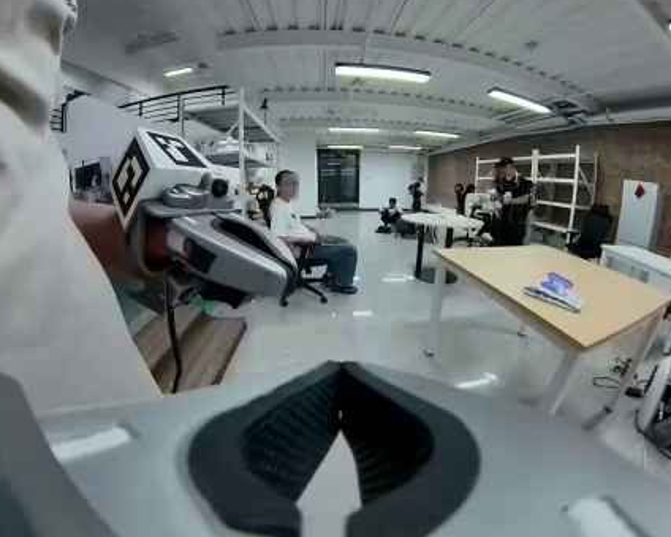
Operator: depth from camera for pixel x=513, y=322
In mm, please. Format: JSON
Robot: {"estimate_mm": 1906}
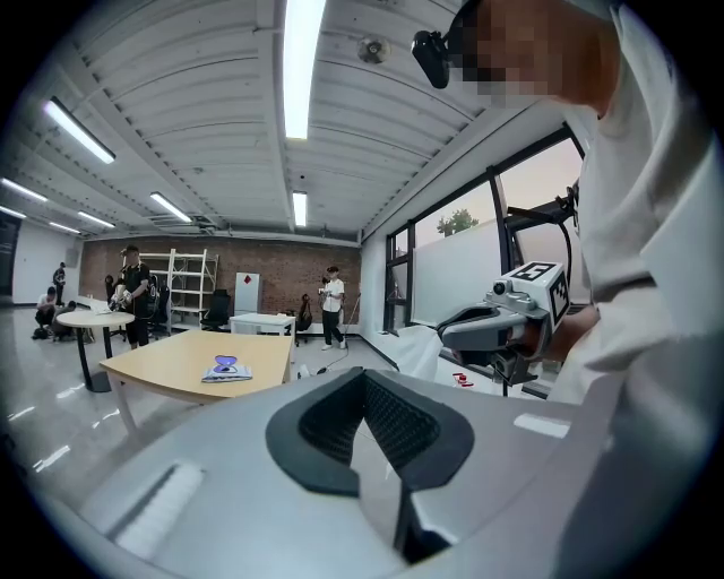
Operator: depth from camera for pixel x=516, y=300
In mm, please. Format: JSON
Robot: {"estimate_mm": 170}
